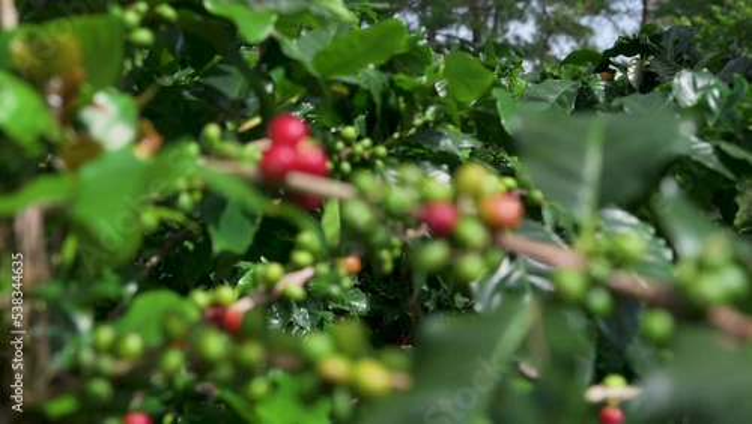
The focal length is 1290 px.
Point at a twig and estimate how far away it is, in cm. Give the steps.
Position in the image: (289, 181)
Edges: (205, 161), (355, 193)
Size in pixels = √((355 - 205)² + (193 - 161)²) = 153 px
Actual size ≈ 5.0 cm
Depth = focal length × actual size / size in pixels = 1290 × 5.0 / 153 = 42.2 cm
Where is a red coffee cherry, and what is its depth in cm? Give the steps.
Position in the image: (501, 211)
Edges: (479, 209), (524, 211)
Size in pixels = √((524 - 479)² + (211 - 209)²) = 45 px
Actual size ≈ 1.4 cm
Depth = focal length × actual size / size in pixels = 1290 × 1.4 / 45 = 40.1 cm
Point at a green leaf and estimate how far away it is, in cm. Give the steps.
Position in the image: (597, 155)
Edges: (521, 160), (688, 149)
Size in pixels = √((688 - 521)² + (160 - 149)²) = 167 px
Actual size ≈ 5.4 cm
Depth = focal length × actual size / size in pixels = 1290 × 5.4 / 167 = 41.7 cm
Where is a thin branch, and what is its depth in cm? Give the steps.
Position in the image: (274, 292)
Edges: (233, 308), (315, 271)
Size in pixels = √((315 - 233)² + (308 - 271)²) = 90 px
Actual size ≈ 3.2 cm
Depth = focal length × actual size / size in pixels = 1290 × 3.2 / 90 = 45.9 cm
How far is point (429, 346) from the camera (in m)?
0.39
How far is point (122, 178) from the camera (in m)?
0.38
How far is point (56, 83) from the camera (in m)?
0.43
